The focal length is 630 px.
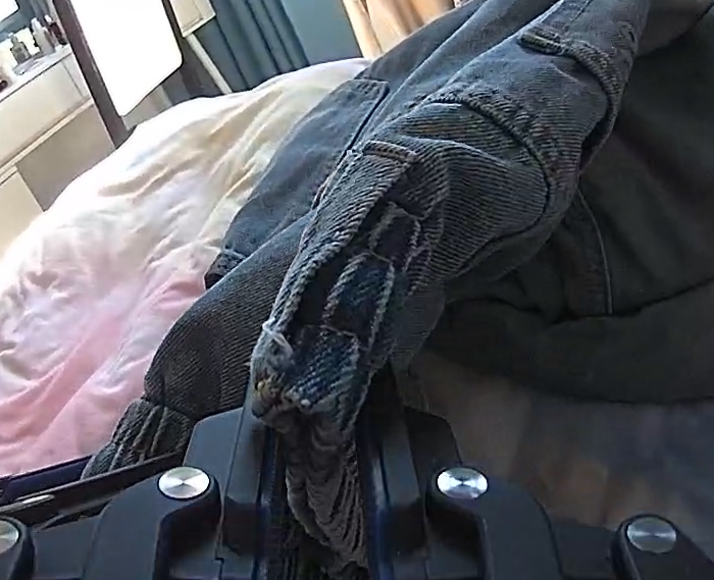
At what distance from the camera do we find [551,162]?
0.152m

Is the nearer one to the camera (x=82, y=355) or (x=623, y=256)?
(x=623, y=256)

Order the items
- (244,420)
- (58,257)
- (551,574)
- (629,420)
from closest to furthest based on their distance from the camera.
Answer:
1. (551,574)
2. (244,420)
3. (629,420)
4. (58,257)

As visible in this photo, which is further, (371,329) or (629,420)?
(629,420)

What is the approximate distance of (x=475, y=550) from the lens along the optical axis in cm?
7.5

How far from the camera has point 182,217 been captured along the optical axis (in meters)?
0.535

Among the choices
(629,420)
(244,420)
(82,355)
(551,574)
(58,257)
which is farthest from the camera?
(58,257)

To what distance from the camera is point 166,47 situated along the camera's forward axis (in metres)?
1.370

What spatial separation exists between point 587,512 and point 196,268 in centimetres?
31.4

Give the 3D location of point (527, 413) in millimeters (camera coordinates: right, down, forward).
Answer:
(80, 59, 283)

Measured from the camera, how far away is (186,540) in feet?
0.253

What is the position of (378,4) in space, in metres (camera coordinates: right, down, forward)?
(0.054, -0.612, 1.252)

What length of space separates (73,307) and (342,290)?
444mm

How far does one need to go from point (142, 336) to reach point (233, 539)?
1.138ft

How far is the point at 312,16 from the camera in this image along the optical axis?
1.631 meters

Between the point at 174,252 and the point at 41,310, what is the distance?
13.1 cm

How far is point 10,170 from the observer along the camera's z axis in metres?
1.226

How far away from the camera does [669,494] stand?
0.734 ft

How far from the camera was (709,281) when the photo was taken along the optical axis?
27.2cm

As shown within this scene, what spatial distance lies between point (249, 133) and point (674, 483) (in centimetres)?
47.6

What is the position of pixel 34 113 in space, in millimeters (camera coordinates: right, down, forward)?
(-755, -396, 1283)

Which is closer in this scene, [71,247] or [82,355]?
[82,355]

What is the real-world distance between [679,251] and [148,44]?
4.347ft
